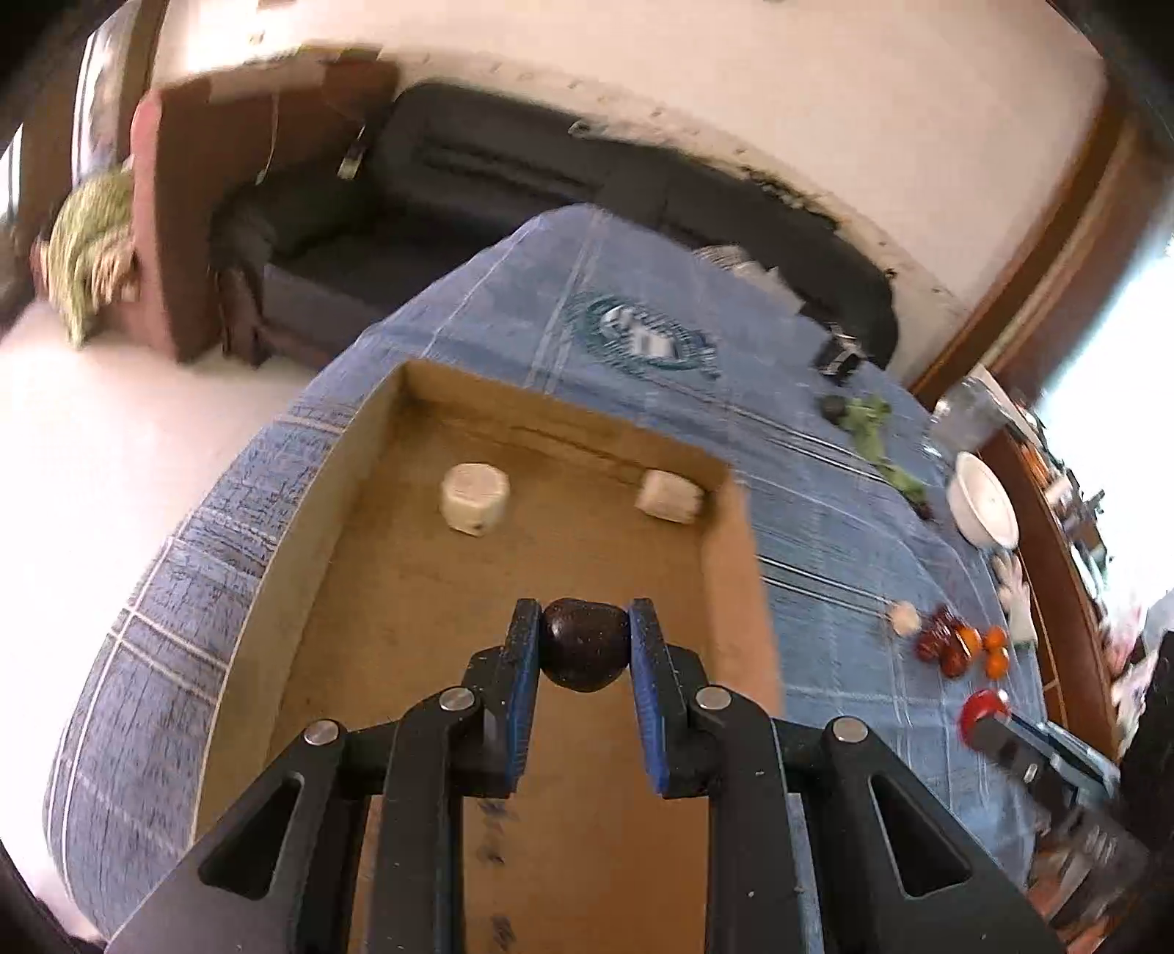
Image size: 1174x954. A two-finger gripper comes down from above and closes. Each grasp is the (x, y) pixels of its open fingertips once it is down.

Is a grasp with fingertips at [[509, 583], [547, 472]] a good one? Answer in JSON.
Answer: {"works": false, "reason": "misses"}

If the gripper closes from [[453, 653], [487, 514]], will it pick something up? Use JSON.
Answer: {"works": false, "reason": "finger_hits_object"}

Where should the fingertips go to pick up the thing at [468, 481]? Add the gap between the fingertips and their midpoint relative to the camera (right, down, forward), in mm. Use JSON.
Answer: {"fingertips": [[420, 492], [523, 520]], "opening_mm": 52, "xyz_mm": [-54, 6, 213]}

